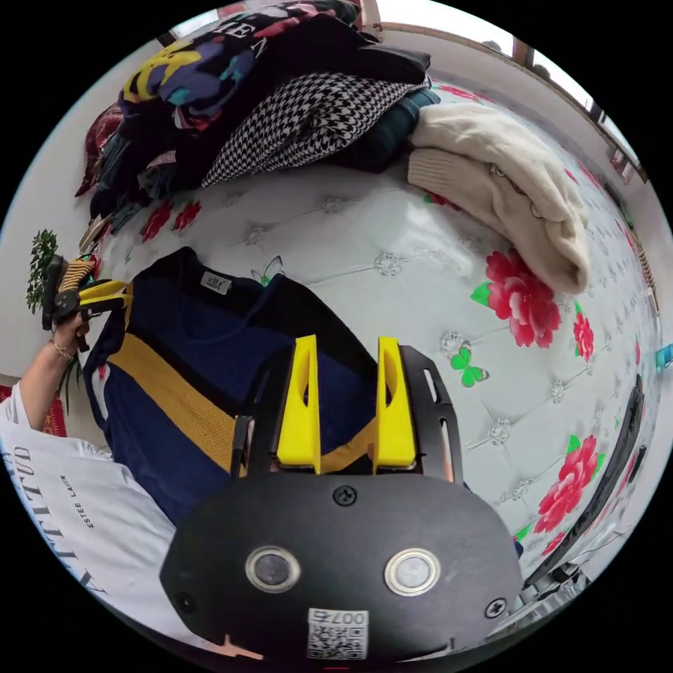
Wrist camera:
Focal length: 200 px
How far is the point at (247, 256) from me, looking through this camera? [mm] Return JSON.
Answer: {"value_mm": 244}
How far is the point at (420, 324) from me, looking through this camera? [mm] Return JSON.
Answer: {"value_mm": 202}
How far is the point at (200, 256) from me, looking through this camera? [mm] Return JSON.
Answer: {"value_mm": 261}
